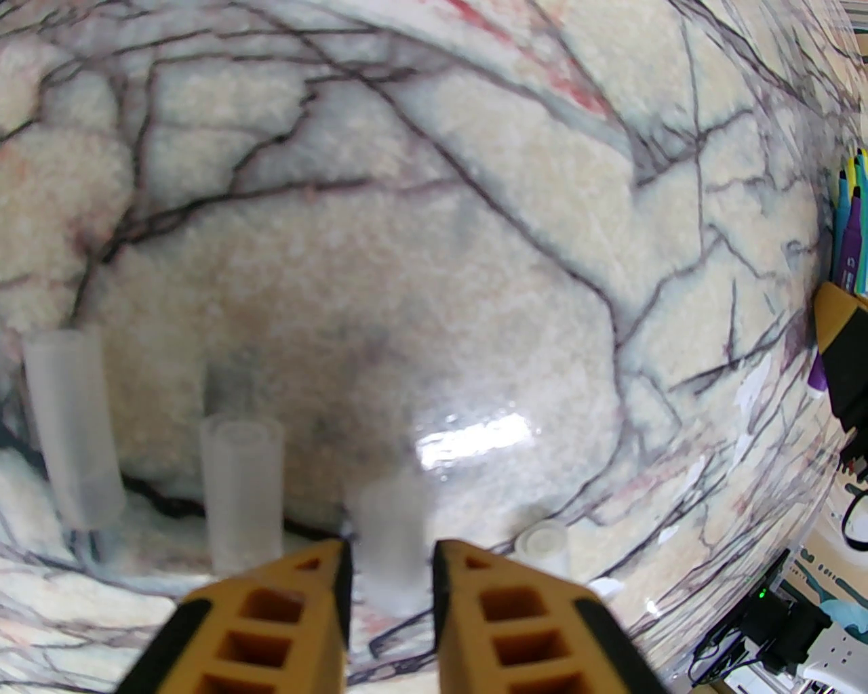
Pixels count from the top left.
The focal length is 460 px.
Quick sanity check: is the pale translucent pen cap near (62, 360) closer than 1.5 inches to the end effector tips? no
